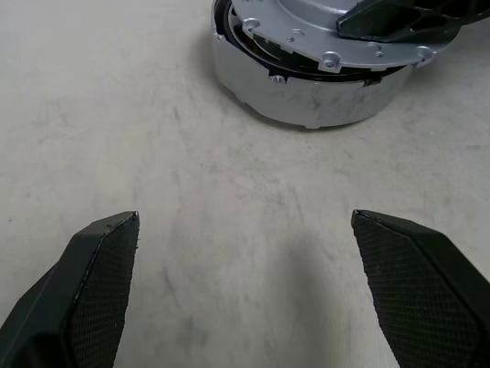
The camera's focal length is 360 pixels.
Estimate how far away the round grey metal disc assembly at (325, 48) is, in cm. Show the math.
Actual size ≈ 8.9 cm
Endpoints: (213, 48), (443, 48)
Size in pixels = 443 − 213 = 230 px
Distance from the camera = focal length × actual size ÷ size in pixels = 360 × 8.9 ÷ 230 = 13.9 cm
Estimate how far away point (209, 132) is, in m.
0.166
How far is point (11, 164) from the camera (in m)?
0.156
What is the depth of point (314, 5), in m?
0.140
